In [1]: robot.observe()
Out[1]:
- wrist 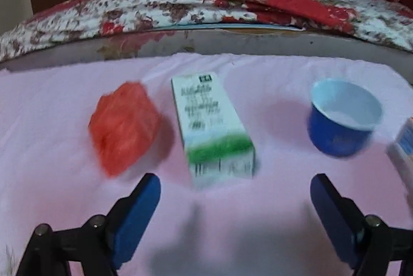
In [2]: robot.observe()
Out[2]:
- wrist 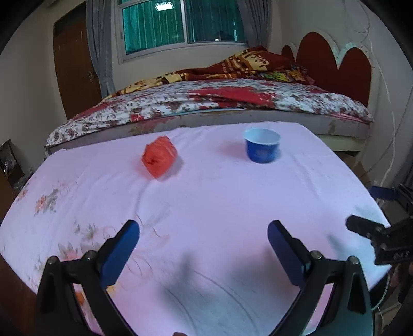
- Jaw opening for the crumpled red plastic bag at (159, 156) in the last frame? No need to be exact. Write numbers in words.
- seven centimetres
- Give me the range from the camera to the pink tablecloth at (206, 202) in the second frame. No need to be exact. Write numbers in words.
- twenty-five centimetres
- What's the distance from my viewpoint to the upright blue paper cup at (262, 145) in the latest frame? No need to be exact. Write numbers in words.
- twenty-nine centimetres
